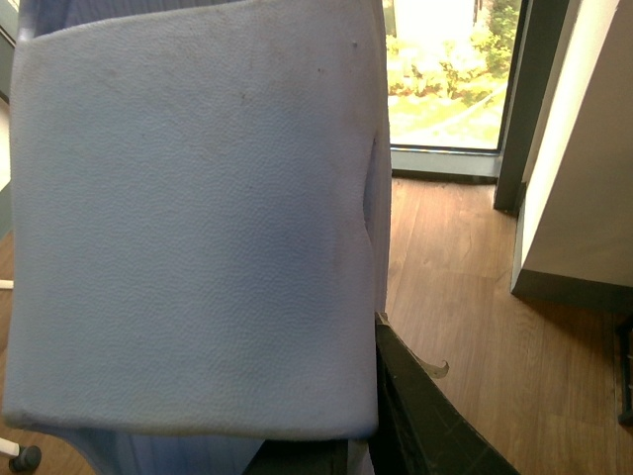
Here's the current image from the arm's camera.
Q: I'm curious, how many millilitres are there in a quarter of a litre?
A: 250 millilitres
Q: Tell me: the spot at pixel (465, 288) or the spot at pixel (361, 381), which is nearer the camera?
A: The spot at pixel (361, 381)
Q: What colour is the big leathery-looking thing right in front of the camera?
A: Blue
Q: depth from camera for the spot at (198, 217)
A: 6.0 cm
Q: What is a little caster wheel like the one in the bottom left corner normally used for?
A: It lets a piece of furniture or equipment roll across the floor.
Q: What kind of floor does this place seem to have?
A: A brown wood-look floor
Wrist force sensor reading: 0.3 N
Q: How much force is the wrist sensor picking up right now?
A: 0.3 N
